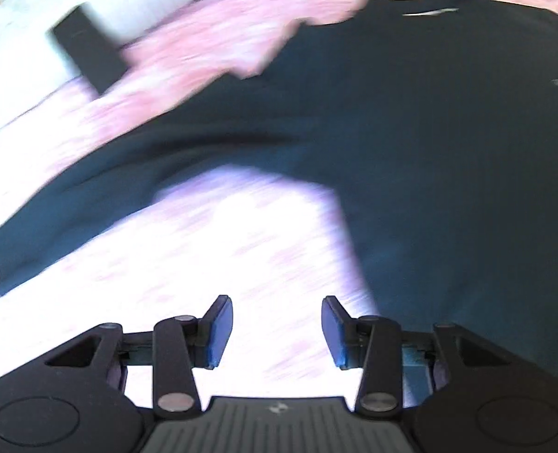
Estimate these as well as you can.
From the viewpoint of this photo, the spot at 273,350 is 0.24m away.
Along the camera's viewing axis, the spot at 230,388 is 0.23m out.
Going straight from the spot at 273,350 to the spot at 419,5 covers 0.45m.
